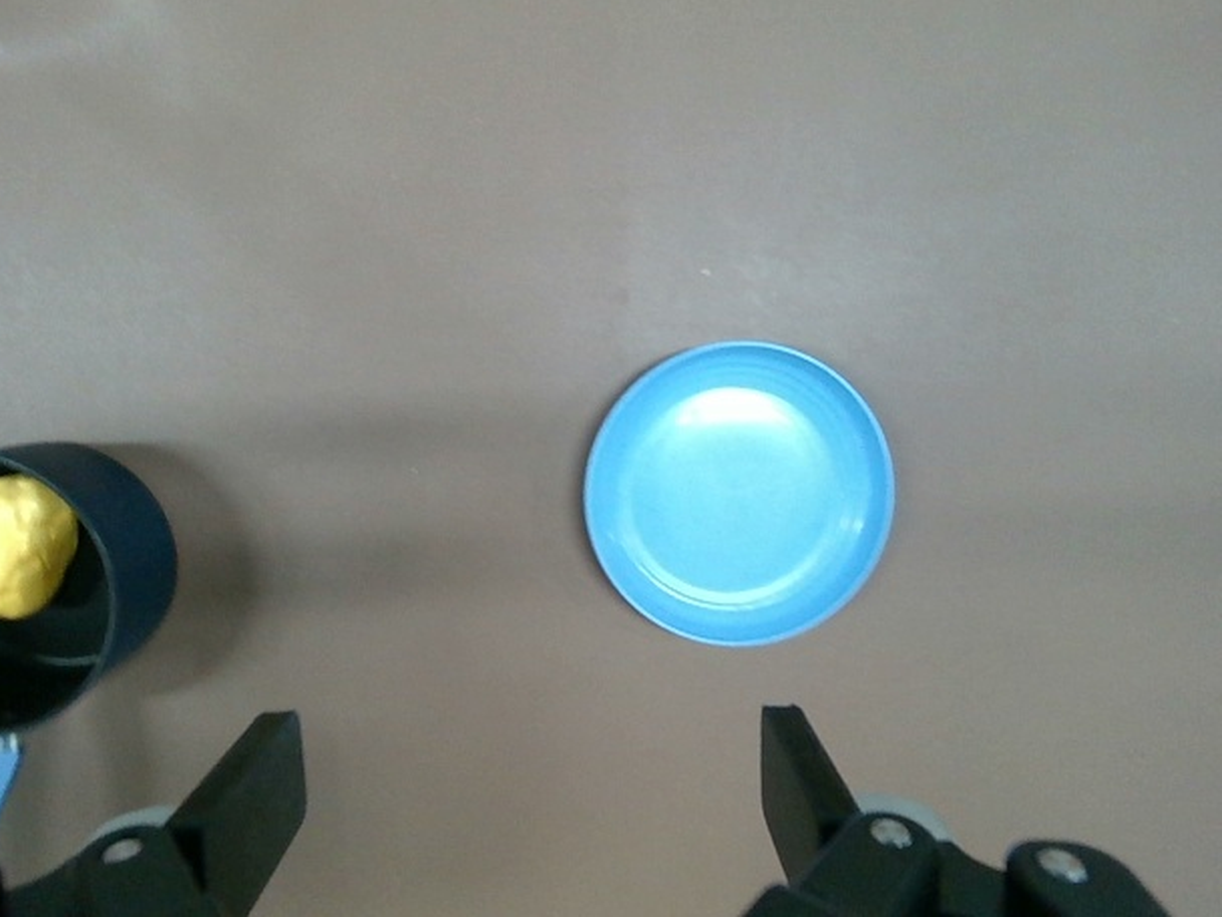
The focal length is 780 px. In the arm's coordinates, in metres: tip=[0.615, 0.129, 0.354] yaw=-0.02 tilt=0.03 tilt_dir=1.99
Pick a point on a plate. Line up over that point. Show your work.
Plate: at (742, 479)
Going straight down, the gripper lands at: (568, 478)
Offset right in the picture ~ 0.115 m
Offset up in the picture ~ -0.001 m
Picture right, in the arm's axes = (cos(yaw), sin(yaw)) = (cos(-0.02), sin(-0.02)) = (1.000, -0.020)
Picture up, in the arm's axes = (-sin(yaw), cos(yaw)) = (0.020, 1.000)
Move = offset right * picture right + offset up * picture up = 0.115 * (1.000, -0.020) + (-0.001) * (0.020, 1.000) = (0.115, -0.003) m
Goal = tip + move = (0.615, 0.129) + (0.115, -0.003) = (0.730, 0.126) m
Length of the move = sqrt(0.115**2 + (-0.003)**2) = 0.115 m
Lined up before moving (within 0.02 m)? 0.115 >= 0.02, so no
